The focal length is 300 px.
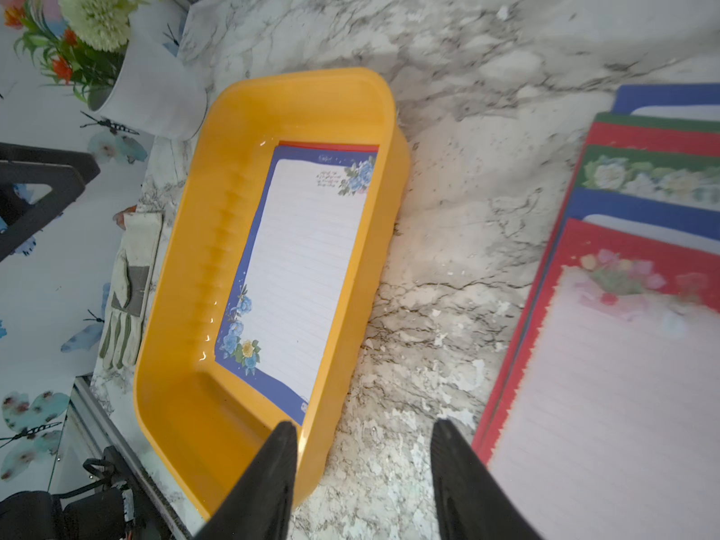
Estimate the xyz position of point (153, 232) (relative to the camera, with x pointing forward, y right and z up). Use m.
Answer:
(0.501, -0.347, 0.058)

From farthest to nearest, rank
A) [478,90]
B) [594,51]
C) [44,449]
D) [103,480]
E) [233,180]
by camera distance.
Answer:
[44,449]
[103,480]
[233,180]
[478,90]
[594,51]

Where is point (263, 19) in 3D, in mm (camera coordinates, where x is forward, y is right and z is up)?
(428, -139, 335)

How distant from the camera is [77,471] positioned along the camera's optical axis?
52.3 cm

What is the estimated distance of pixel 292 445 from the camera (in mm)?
90

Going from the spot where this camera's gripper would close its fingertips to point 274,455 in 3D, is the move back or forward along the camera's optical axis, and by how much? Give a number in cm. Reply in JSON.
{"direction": "back", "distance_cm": 1.7}

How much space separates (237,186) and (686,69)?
0.390m

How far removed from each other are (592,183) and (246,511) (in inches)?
9.56

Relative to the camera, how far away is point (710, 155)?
0.173 metres

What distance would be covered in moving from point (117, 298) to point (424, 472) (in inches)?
22.59

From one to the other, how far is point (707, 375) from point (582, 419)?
0.062 metres

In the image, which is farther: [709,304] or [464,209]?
[464,209]

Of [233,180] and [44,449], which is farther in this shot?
[44,449]

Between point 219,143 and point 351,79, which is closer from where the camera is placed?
point 351,79

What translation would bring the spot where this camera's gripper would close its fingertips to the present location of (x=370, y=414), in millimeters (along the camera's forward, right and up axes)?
(165, 10, -65)

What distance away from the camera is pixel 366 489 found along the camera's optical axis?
252 mm

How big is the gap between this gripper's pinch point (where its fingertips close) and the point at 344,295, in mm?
113

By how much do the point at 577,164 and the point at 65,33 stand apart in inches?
21.85

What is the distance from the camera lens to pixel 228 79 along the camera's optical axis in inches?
17.86

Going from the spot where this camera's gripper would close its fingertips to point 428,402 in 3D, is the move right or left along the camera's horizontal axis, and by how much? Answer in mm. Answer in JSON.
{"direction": "right", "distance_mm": 54}

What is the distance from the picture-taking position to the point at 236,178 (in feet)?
1.179

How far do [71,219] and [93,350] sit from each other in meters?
0.248

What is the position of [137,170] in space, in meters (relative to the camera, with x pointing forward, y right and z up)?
(0.607, -0.454, 0.189)

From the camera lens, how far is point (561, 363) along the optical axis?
0.193 metres

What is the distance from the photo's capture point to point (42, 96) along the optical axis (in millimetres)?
484

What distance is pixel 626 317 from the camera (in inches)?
7.12

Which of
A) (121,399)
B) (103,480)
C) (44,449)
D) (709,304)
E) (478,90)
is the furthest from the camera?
(44,449)
